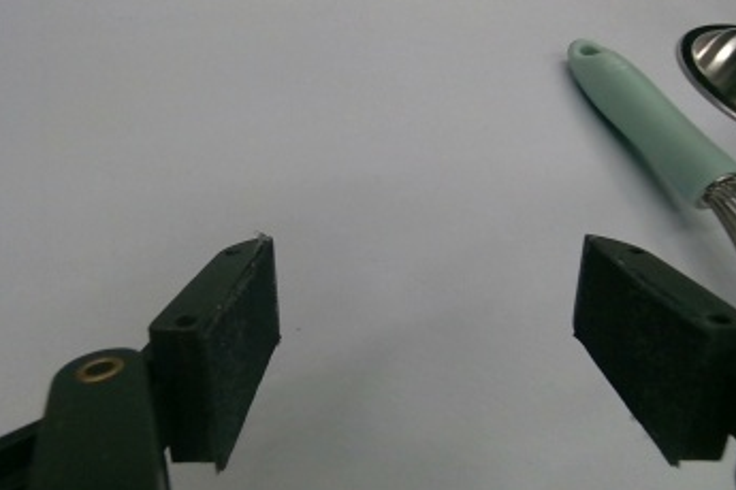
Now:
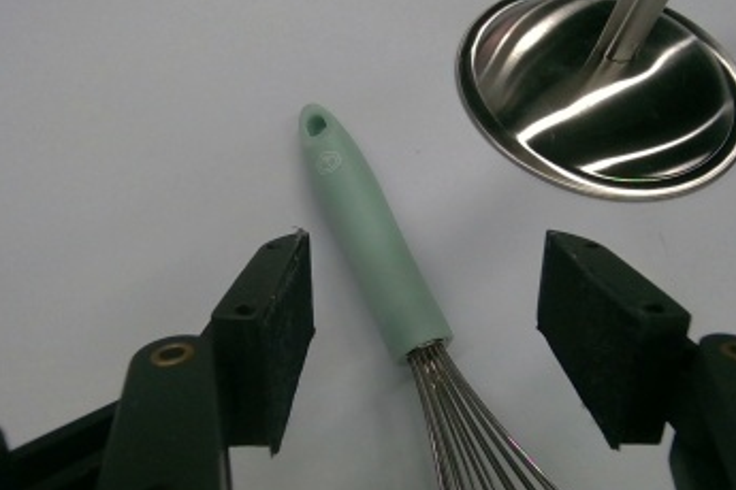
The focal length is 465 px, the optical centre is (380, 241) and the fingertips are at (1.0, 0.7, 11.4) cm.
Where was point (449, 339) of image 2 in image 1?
out of view
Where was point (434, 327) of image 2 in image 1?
[728, 167]
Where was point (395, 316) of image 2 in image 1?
[688, 161]
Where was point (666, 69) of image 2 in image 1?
out of view
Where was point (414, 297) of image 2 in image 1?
[706, 148]
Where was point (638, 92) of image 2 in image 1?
out of view
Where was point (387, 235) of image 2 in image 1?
[670, 110]
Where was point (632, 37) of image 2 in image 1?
out of view
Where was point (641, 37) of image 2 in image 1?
out of view
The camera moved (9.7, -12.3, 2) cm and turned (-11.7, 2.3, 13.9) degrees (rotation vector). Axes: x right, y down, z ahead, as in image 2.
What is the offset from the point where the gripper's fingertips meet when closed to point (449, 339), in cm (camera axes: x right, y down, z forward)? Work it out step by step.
In image 1: out of view, so can't triangulate
Depth ≈ 15.3 cm
Right of the camera = (x − centre x) × depth ÷ focal length = (449 − 380) × 15.3 ÷ 465 = 2.3 cm
Down from the camera = (y − centre y) × depth ÷ focal length = (339 − 241) × 15.3 ÷ 465 = 3.2 cm
Offset = (right, down, depth) − fingertips = (2.3, 3.2, 15.3) − (1.0, 0.7, 11.4) = (1.3, 2.5, 3.9) cm
If I closed now, would that point be between the fingertips? no
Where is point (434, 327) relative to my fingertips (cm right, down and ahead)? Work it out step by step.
In image 1: (728, 167)
Lens distortion: small
Corrected for the turn = (728, 167) rotated by (11.7, -2.3, -13.9) degrees = (684, -16)
Shift in y = -16 − 327 = -343 px
Pixels from centre = -16 − 241 = -257 px
Depth = (focal length × move down − pixels from centre × move ahead) ÷ shift = (465 × (-12.3) − (-257) × 2) ÷ (-343) = (-5719.5 − (-514)) ÷ (-343) = -5205.5 ÷ (-343) = 15.2 cm
Right of the camera = (x − centre x) × depth ÷ focal length = (434 − 380) × 15.2 ÷ 465 = 1.8 cm
Down from the camera = (y − centre y) × depth ÷ focal length = (327 − 241) × 15.2 ÷ 465 = 2.8 cm
Offset = (right, down, depth) − fingertips = (1.8, 2.8, 15.2) − (1.0, 0.7, 11.4) = (0.8, 2.1, 3.8) cm
If I closed now, would that point be between the fingertips? no
